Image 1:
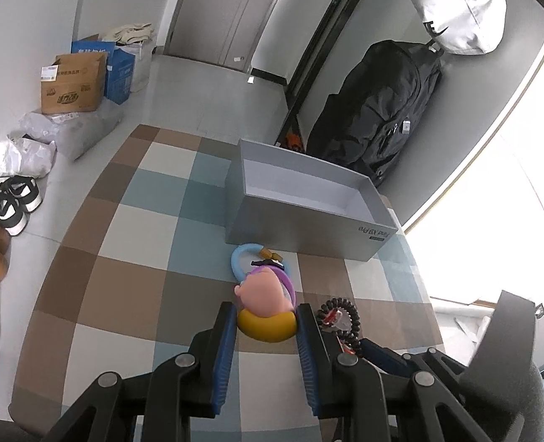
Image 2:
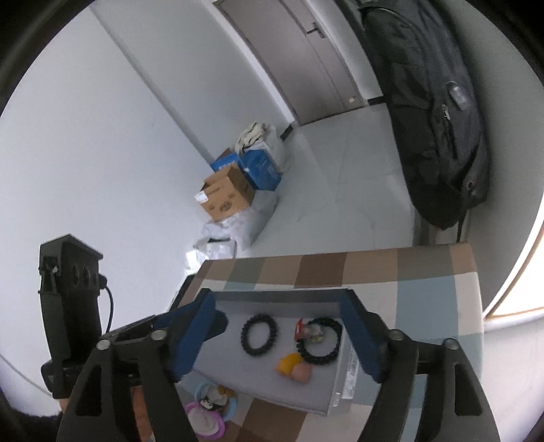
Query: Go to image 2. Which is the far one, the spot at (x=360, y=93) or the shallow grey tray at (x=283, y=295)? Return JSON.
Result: {"estimate": "spot at (x=360, y=93)"}
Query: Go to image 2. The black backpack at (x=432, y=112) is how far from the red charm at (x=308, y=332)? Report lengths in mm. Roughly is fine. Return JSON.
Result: {"estimate_mm": 304}
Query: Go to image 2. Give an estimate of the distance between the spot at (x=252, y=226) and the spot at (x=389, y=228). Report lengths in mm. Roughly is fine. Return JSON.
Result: {"estimate_mm": 673}
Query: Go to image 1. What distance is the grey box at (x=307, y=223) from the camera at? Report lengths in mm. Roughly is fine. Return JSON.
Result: {"estimate_mm": 238}
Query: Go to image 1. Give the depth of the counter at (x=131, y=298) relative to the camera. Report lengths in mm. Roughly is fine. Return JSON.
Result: {"estimate_mm": 169}
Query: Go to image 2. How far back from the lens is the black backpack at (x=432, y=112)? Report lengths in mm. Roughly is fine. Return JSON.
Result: {"estimate_mm": 179}
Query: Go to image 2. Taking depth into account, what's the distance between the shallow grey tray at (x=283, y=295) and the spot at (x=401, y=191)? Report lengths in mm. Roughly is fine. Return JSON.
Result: {"estimate_mm": 868}
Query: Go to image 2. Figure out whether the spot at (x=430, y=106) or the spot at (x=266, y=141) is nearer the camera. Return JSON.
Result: {"estimate": "spot at (x=430, y=106)"}
